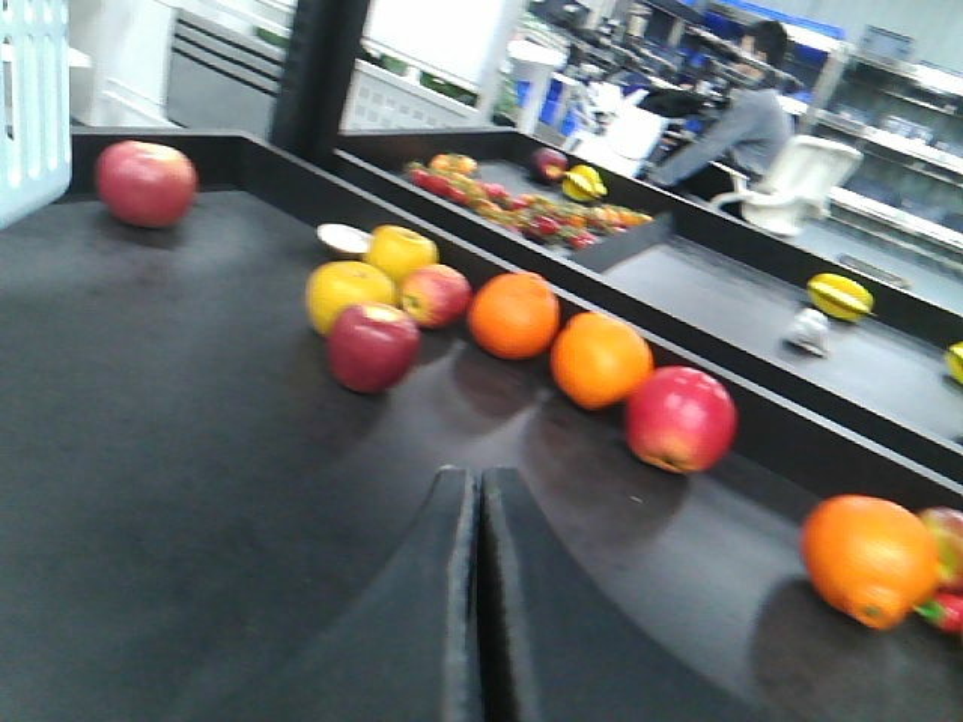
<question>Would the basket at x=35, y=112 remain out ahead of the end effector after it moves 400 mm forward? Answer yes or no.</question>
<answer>No</answer>
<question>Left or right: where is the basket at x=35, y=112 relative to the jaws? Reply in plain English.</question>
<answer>Aligning the TCP with the basket at x=35, y=112 requires a shift to the left.</answer>
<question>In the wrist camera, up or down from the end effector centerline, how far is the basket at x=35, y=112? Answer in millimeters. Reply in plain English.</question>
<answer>In end-effector coordinates, the vertical delta from the gripper's pointing axis to the basket at x=35, y=112 is 40 mm up.</answer>
